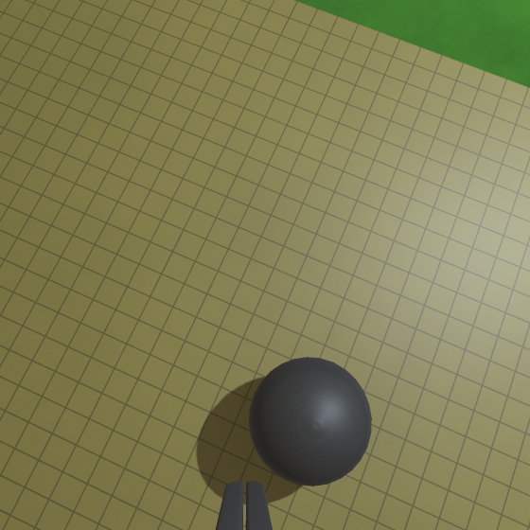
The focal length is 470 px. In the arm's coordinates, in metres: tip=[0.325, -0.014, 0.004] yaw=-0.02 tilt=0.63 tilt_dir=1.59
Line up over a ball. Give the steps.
Ball: at (309, 421)
Spot straight below the gripper: (251, 451)
Gap right in the picture ≈ 0.020 m
Gap up in the picture ≈ 0.014 m
Picture right, in the arm's axes = (cos(yaw), sin(yaw)) = (cos(-0.02), sin(-0.02)) = (1.000, -0.020)
Picture up, in the arm's axes = (-sin(yaw), cos(yaw)) = (0.020, 1.000)
Move = gap right × picture right + gap up × picture up = 0.020 × (1.000, -0.020) + 0.014 × (0.020, 1.000) = (0.020, 0.014) m
Target = tip + move = (0.325, -0.014) + (0.020, 0.014) = (0.345, 0.000) m
Length of the move = √(0.020² + 0.014²) = 0.024 m
Lined up to begin with (within 0.02 m)? 0.024 ≥ 0.02, so no
